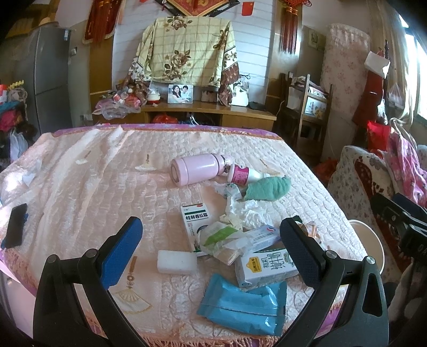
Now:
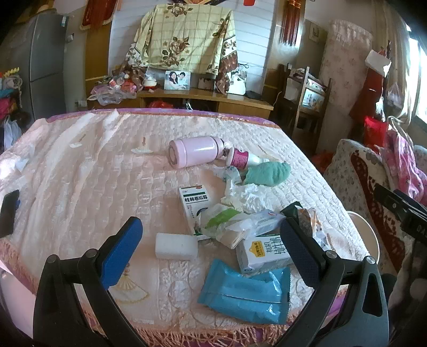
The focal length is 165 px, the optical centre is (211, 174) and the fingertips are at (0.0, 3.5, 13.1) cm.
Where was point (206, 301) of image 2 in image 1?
[204, 313]
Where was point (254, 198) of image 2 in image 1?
[253, 214]
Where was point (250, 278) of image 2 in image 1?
[247, 292]
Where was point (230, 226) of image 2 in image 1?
[227, 244]
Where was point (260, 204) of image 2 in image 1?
[259, 220]
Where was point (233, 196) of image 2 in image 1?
[233, 212]
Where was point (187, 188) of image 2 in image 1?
[188, 206]
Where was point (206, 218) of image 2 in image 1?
[205, 236]
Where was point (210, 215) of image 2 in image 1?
[209, 232]
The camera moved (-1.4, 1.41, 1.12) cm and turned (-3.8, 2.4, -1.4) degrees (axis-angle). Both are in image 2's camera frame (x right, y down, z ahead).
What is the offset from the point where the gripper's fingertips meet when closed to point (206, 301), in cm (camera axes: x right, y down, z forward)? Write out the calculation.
In image 1: (204, 313)
Lens distortion: noticeable, but triangulation still works here
With the camera's turn undone = (204, 313) rotated by (3.8, -2.4, 1.4) degrees = (194, 295)
Disparity in x = 194 - 206 = -12 px
Pixels from centre = 194 - 211 = -17 px
Depth = (focal length × move right - pixels from centre × move ahead) / disparity = (165 × (-1.4) - (-17) × 1.12) / (-12) = (-231 - (-19.04)) / (-12) = -211.96 / (-12) = 17.7 cm
Right of the camera ≈ -0.7 cm
Down from the camera ≈ 17.4 cm
From the fingertips = (right, down, depth) - fingertips = (-0.7, 17.4, 17.7) - (0.0, 3.5, 13.1) = (-0.7, 13.9, 4.6) cm
Between the fingers? no
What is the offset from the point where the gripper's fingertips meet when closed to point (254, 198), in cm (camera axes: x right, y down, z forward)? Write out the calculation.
In image 1: (253, 214)
Lens distortion: too large to triangulate
Estimated depth ≈ 30.5 cm
Right of the camera ≈ 8.2 cm
Down from the camera ≈ 4.5 cm
From the fingertips = (right, down, depth) - fingertips = (8.2, 4.5, 30.5) - (0.0, 3.5, 13.1) = (8.2, 1.0, 17.4) cm
Between the fingers? no
